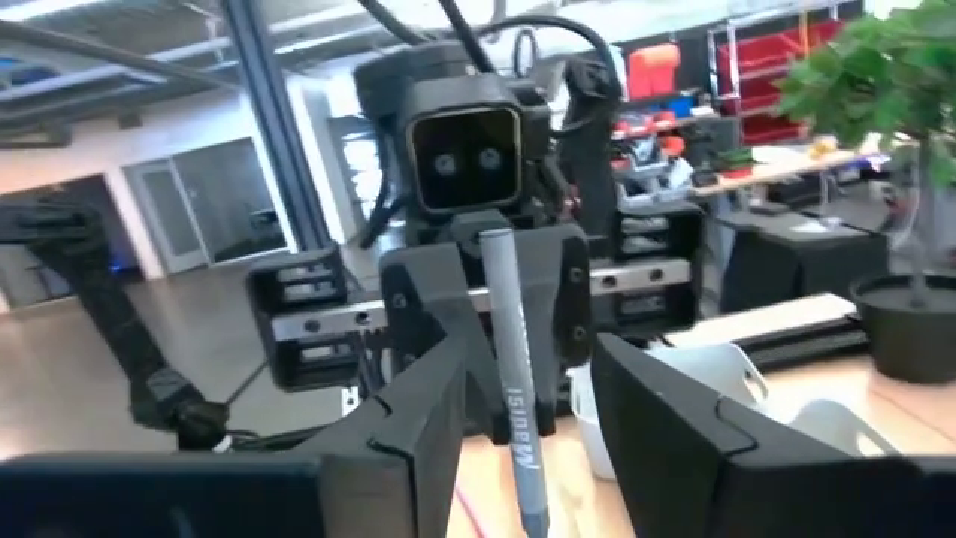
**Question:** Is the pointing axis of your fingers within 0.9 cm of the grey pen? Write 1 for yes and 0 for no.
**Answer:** 0

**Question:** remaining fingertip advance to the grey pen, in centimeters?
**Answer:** 1.4 cm.

